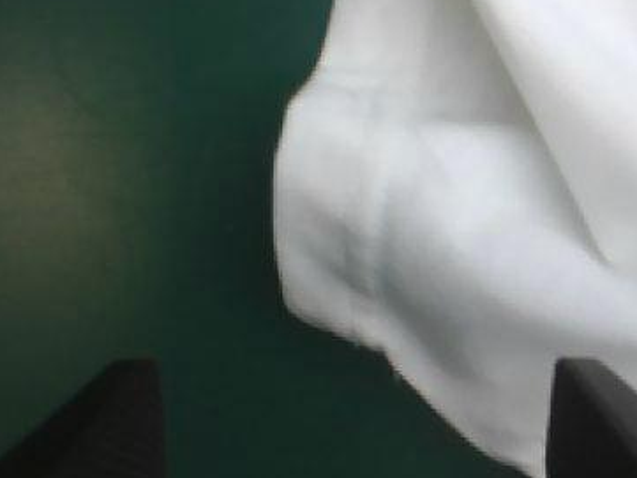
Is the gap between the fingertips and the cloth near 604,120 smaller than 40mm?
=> nope
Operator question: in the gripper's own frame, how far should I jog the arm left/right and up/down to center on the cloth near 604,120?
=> right by 48mm, up by 24mm
